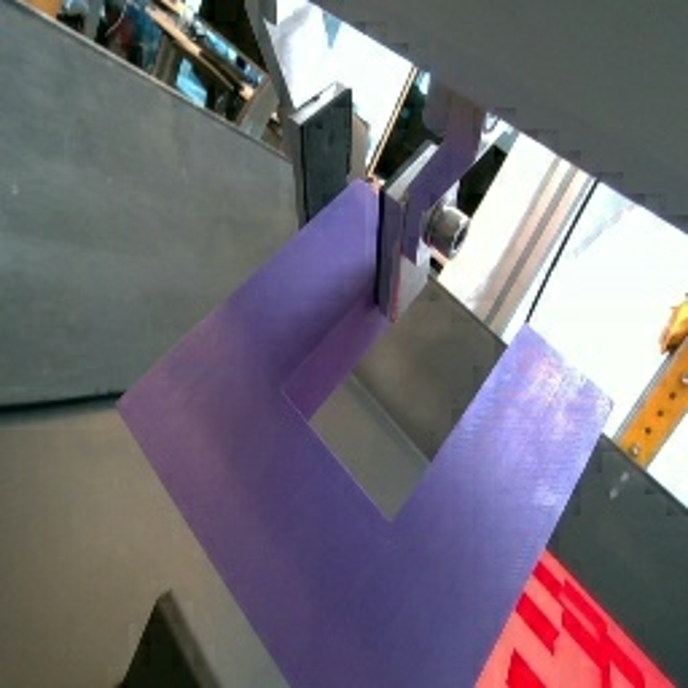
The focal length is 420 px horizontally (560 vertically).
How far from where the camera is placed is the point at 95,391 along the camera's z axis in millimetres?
290

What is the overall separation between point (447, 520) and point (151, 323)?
0.897 feet

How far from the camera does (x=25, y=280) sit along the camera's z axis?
0.262 m

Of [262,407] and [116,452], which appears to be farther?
[116,452]

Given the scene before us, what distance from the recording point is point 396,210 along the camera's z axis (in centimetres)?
16.3

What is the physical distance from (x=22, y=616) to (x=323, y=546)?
0.492 feet

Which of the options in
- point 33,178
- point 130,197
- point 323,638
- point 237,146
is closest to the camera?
point 323,638

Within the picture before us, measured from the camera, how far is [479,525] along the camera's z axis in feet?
0.469

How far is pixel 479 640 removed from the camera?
128 millimetres

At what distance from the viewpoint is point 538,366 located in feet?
0.561

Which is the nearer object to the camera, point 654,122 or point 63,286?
point 654,122

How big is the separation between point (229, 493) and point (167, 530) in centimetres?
13.8

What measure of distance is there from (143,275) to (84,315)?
0.056m

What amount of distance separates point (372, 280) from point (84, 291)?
22.0cm

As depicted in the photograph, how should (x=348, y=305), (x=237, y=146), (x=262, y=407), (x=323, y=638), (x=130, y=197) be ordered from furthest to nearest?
1. (x=237, y=146)
2. (x=130, y=197)
3. (x=348, y=305)
4. (x=262, y=407)
5. (x=323, y=638)

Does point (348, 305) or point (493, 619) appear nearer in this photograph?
point (493, 619)

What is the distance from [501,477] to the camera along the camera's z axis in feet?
0.494

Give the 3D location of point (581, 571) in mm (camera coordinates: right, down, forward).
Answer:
(273, 190, 462)

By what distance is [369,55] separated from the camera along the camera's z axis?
233.5 cm

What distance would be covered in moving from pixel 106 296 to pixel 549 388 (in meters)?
0.292

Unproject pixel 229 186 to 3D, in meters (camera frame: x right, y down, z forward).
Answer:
(-0.112, -0.123, 0.438)

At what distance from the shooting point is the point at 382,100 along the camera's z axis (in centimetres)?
227.5

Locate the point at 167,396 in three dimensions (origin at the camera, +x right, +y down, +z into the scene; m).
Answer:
(-0.065, 0.015, 0.161)
